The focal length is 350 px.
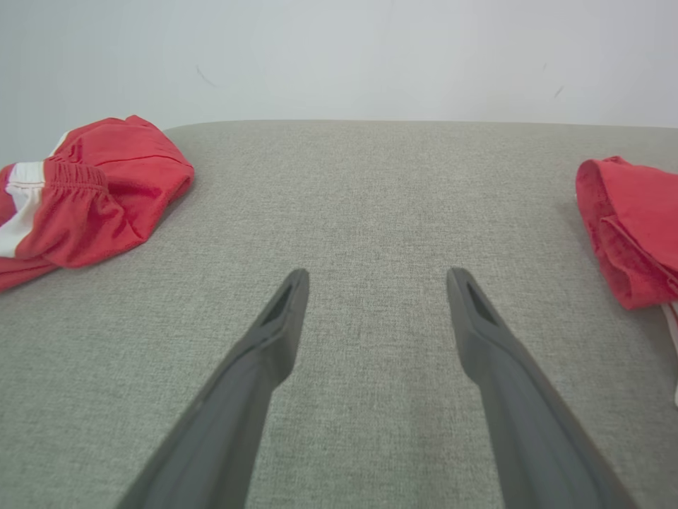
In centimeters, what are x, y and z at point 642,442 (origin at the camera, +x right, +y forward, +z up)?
(12.8, 12.7, -8.0)

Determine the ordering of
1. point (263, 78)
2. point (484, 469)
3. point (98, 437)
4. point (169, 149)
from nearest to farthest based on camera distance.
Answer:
point (484, 469), point (98, 437), point (169, 149), point (263, 78)

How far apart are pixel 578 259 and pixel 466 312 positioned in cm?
15.6

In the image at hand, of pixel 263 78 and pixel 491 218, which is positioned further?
pixel 263 78

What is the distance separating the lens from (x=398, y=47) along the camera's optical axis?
524mm

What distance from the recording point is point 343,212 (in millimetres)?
250

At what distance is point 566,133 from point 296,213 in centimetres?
30.2

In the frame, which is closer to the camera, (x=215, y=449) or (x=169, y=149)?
(x=215, y=449)

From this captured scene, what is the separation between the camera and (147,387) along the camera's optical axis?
0.172 meters

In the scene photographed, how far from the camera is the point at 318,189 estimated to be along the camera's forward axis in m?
0.279

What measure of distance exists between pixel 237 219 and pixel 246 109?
43.0 centimetres

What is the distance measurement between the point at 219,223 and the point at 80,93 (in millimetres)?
600

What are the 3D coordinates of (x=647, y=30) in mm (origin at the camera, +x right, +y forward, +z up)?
(444, 450, 326)

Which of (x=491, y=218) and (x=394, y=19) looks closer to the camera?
(x=491, y=218)

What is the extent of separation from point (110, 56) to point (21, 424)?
0.640m

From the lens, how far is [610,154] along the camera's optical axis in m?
0.296

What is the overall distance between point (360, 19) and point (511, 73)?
24.4 cm

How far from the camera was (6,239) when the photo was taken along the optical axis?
8.58 inches

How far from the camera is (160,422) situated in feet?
0.525

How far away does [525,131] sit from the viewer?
0.351m

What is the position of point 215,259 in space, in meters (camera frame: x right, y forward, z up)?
(-0.079, 0.229, -0.004)

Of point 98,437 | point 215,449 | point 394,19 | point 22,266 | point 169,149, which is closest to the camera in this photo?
point 215,449

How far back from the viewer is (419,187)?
26.6 cm
